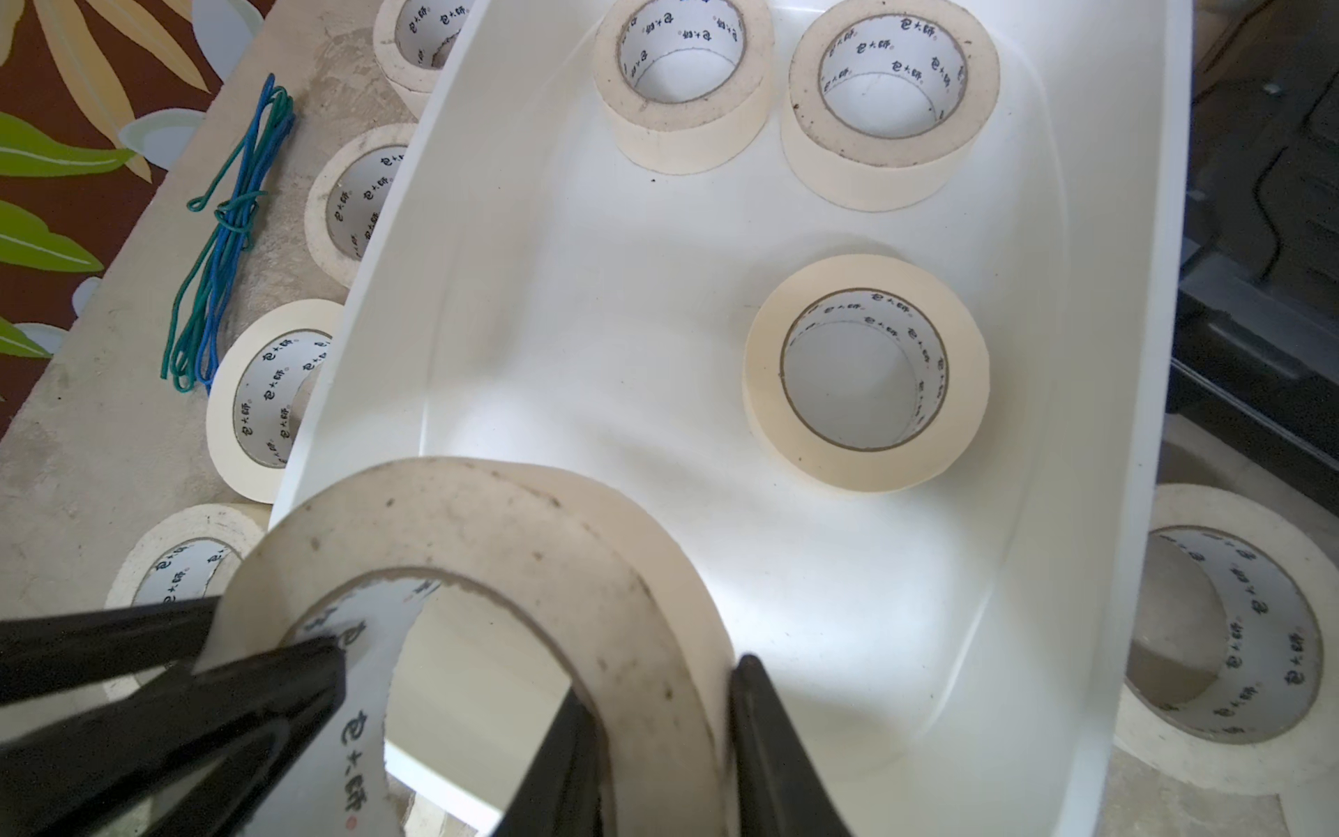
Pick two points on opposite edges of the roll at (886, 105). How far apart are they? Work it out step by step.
Physical size: about 10.9 cm
Edges: (789, 105), (994, 105)
Apparent size = 994 - 789 = 205 px
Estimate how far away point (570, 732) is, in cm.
7.4
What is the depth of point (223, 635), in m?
0.092
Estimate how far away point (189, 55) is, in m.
0.410
